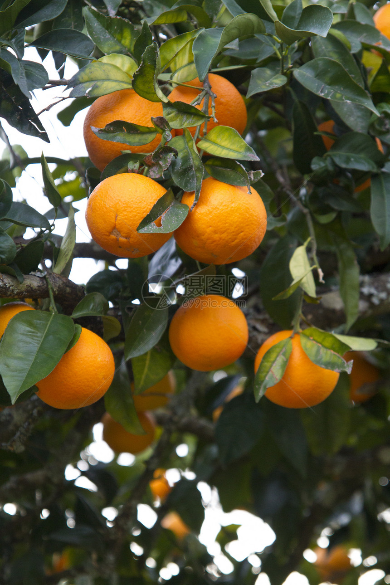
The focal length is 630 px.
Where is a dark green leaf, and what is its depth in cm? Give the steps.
Location: (348, 280)
Edges: (345, 240), (348, 328)
Size in the image = sqrt((348 - 345)^2 + (328 - 240)^2) = 88 px
Actual size ≈ 8.7 cm
Depth = focal length * actual size / size in the image = 630 * 8.7 / 88 = 62.3 cm
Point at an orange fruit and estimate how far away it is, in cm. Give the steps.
Location: (222, 223)
Edges: (180, 247), (262, 200)
Size in the image = sqrt((262 - 180)^2 + (247 - 200)^2) = 95 px
Actual size ≈ 7.1 cm
Depth = focal length * actual size / size in the image = 630 * 7.1 / 95 = 47.1 cm
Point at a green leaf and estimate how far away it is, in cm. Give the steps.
Location: (279, 281)
Edges: (279, 239), (283, 328)
Size in the image = sqrt((283 - 279)^2 + (328 - 239)^2) = 89 px
Actual size ≈ 8.9 cm
Depth = focal length * actual size / size in the image = 630 * 8.9 / 89 = 63.0 cm
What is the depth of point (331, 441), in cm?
81.1
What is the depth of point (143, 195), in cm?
46.5
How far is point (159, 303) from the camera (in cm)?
55.6
